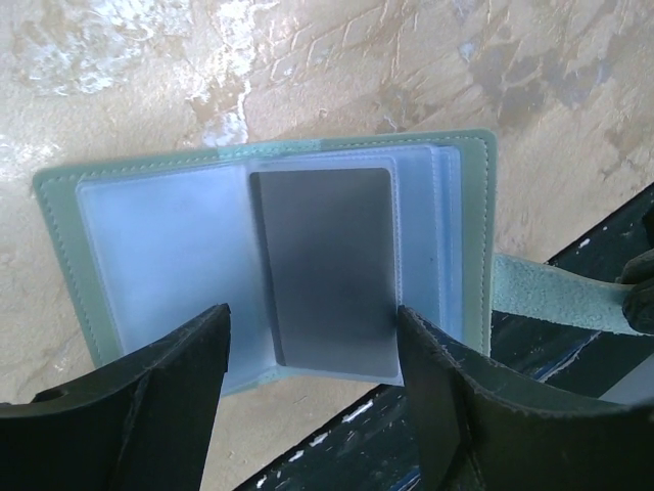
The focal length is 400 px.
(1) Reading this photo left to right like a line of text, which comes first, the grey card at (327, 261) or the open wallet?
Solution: The grey card.
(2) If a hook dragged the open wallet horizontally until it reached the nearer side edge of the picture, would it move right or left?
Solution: Right.
